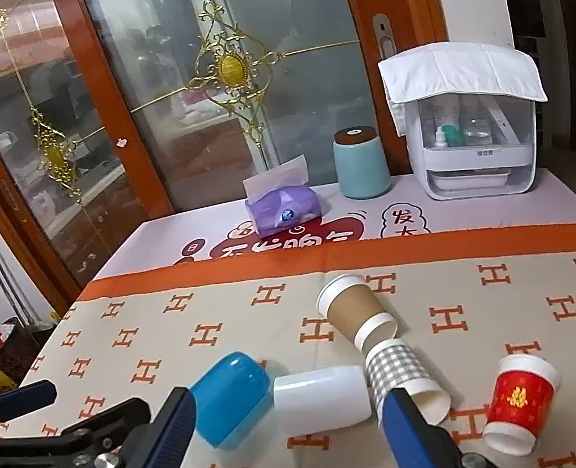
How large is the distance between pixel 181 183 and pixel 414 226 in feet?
2.104

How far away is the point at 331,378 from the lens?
30.6 centimetres

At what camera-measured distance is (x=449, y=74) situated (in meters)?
0.493

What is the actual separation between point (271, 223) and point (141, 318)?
0.303 metres

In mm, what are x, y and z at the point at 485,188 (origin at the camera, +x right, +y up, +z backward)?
(382, 106, -596)

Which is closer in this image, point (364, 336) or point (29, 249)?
point (364, 336)

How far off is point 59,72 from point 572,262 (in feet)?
4.436

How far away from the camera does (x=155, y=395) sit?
0.408 meters

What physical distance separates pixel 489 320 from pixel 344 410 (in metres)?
0.225

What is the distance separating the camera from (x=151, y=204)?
3.134 ft

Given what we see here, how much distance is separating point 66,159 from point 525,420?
127.3cm

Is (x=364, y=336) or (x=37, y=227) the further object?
(x=37, y=227)

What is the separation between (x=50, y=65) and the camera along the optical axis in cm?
81.7

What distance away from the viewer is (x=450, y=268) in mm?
464

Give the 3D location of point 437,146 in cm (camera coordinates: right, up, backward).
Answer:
(26.6, 16.7, -57.0)

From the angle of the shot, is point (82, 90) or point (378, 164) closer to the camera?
point (378, 164)

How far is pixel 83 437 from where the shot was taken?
0.353 feet

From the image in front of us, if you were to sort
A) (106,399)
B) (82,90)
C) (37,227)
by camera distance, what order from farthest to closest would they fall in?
1. (37,227)
2. (82,90)
3. (106,399)

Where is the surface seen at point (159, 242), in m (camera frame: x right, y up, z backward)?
(-0.322, -0.013, -0.823)

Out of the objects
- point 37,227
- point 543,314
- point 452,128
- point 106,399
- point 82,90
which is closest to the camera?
point 543,314

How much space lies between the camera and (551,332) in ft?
1.042

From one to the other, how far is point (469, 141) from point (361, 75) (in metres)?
0.295

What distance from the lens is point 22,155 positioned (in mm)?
1002
